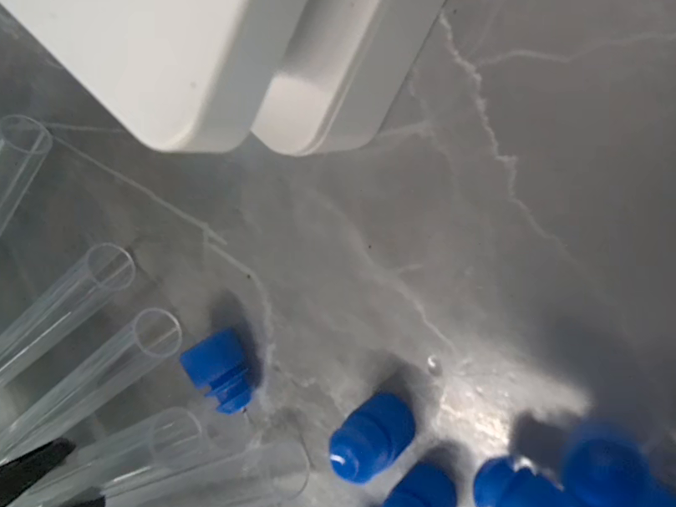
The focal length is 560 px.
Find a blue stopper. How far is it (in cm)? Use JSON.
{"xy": [375, 433], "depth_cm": 13.1}
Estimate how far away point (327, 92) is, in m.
0.11
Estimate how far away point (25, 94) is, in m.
0.19
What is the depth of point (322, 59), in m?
0.10
